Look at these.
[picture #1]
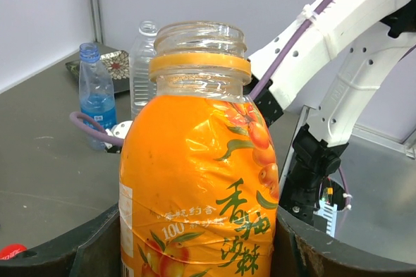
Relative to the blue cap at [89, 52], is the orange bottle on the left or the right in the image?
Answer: Right.
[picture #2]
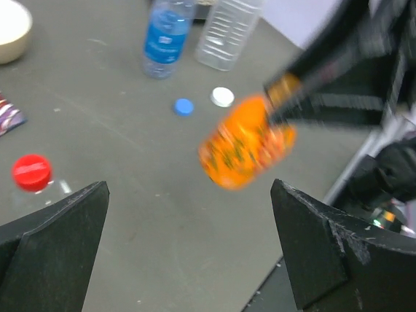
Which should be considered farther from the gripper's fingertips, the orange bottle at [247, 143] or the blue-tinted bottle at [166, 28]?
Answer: The blue-tinted bottle.
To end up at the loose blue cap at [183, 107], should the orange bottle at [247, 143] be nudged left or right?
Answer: Left.
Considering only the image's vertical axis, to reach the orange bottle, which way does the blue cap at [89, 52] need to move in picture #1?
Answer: Down.
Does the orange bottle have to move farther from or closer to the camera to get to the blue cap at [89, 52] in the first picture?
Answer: Farther.
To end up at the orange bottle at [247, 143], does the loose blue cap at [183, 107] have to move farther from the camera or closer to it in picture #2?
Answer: Closer.
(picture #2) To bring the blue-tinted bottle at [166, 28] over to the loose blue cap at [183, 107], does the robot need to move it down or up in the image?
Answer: Down.
